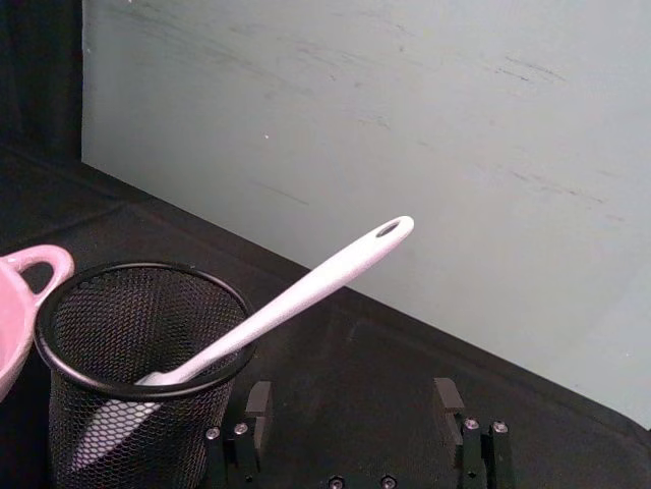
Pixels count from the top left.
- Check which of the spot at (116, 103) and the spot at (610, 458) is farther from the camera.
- The spot at (116, 103)
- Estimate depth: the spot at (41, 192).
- 41 cm
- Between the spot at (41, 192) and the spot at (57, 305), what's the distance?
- 32 cm
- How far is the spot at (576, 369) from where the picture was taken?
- 70 cm
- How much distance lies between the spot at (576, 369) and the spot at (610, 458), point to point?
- 43 cm
